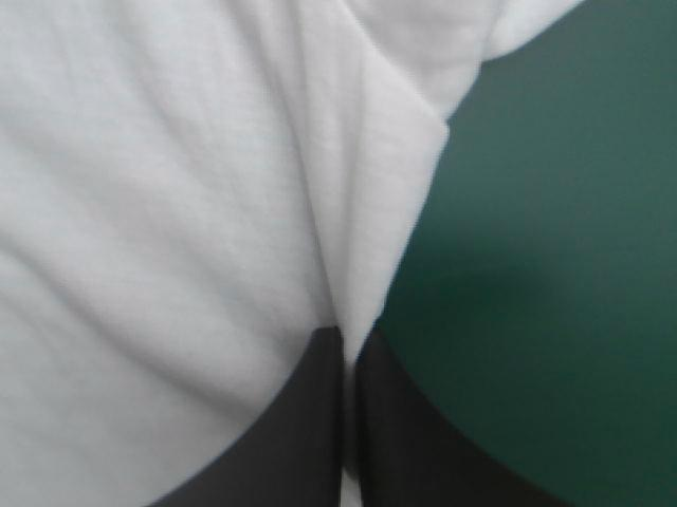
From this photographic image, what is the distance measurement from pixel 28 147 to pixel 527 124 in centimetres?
10.9

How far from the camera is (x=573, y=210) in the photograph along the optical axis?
4.77 inches

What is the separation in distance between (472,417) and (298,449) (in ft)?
0.248

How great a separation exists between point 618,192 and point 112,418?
13.2 cm

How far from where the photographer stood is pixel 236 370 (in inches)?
4.99

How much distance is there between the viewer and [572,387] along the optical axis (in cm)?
13.3

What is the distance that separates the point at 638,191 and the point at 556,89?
0.031 m

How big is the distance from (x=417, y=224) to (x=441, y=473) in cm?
6.4

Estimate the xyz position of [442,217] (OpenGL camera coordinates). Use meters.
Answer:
(0.024, 0.003, -0.121)

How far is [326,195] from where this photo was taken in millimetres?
114

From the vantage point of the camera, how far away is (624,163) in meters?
0.119

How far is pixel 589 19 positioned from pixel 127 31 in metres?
0.096

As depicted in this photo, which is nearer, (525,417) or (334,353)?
(334,353)

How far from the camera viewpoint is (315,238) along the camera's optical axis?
4.71 inches

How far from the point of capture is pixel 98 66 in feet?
0.364

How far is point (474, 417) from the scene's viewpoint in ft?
0.440

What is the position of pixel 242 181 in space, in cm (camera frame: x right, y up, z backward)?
(-2.1, 1.1, -11.7)

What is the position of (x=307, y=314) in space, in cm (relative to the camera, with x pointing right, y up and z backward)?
(-0.7, -2.0, -12.4)

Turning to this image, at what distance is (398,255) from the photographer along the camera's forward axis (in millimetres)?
115
